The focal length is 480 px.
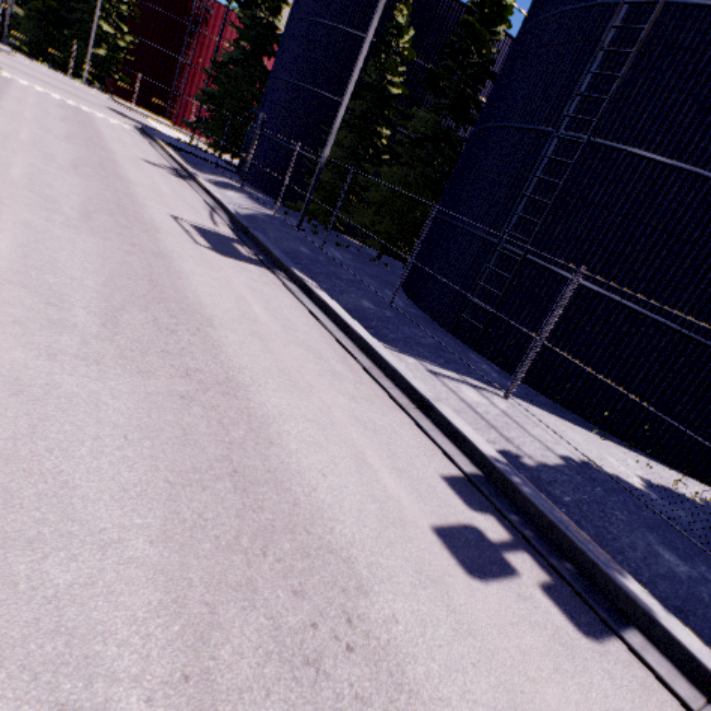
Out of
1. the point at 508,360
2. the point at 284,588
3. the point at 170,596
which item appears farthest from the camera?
the point at 508,360

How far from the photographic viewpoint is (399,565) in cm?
418

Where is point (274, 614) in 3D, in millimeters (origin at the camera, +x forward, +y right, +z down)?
(3240, -551, 1797)

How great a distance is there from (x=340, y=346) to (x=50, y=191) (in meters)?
6.90

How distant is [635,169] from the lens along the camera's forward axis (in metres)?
11.2

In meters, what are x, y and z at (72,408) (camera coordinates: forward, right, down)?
(4.48, -2.50, 0.50)

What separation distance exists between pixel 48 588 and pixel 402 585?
99.6 inches

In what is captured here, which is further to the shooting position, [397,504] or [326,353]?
[326,353]

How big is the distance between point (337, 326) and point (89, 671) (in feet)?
26.6

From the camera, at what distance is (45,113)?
21.1 meters

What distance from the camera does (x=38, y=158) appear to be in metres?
13.1

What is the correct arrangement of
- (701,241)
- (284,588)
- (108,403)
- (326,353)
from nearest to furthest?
1. (284,588)
2. (108,403)
3. (326,353)
4. (701,241)

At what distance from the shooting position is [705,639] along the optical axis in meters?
5.18

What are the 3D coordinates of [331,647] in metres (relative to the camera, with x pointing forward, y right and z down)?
(3.16, -0.16, 2.00)

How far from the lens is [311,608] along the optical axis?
11.2ft

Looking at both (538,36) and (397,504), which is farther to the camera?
(538,36)

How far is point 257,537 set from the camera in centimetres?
386

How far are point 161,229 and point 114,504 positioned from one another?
374 inches

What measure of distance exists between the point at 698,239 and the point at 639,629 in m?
9.32

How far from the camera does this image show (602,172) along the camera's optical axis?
1175cm

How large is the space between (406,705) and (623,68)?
13.7m

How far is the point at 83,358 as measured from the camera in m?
5.31
